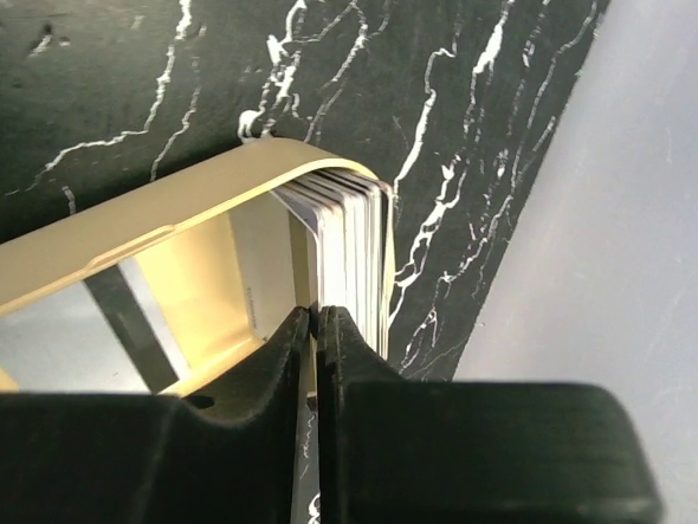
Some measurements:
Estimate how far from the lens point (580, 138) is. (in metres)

Around 0.362 metres.

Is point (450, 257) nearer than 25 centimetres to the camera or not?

no

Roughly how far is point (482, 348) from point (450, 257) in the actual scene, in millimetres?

Close to 140 millimetres.

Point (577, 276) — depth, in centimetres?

37.7 centimetres, roughly.

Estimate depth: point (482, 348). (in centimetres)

Roughly 42.1 centimetres from the viewpoint.

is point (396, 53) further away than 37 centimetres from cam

no

